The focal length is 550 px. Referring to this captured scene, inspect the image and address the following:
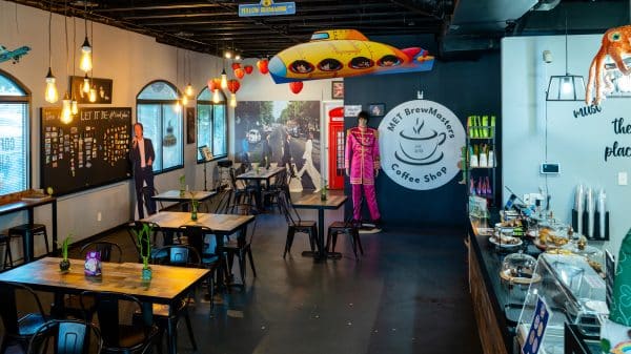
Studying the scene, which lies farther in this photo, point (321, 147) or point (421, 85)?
point (321, 147)

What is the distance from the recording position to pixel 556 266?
314cm

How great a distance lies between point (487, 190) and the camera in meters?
8.27

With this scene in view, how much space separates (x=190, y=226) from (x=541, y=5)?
425cm

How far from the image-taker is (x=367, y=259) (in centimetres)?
775

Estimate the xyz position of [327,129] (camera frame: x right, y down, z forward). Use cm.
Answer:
(32, -126, 1475)

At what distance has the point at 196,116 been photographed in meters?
13.3

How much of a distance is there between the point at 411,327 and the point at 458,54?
5096 mm

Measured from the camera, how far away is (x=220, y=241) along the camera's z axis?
611cm

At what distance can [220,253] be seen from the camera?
6113 mm

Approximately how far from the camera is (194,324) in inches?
212

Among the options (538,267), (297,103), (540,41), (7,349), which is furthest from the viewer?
(297,103)

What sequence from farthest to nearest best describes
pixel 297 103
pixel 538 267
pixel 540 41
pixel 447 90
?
pixel 297 103 > pixel 447 90 > pixel 540 41 > pixel 538 267

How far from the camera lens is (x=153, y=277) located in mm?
4320

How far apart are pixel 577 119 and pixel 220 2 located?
4639 millimetres

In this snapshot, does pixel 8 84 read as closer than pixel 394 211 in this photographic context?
Yes

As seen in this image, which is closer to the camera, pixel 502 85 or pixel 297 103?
pixel 502 85

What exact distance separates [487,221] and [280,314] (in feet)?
7.44

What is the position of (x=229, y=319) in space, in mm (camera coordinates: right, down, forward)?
(-848, 1414, 5484)

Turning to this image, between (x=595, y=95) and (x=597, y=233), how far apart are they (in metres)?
3.15

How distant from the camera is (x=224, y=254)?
20.9ft

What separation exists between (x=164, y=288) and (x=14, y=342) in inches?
46.7

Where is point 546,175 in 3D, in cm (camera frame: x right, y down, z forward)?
(284, -1, 683)
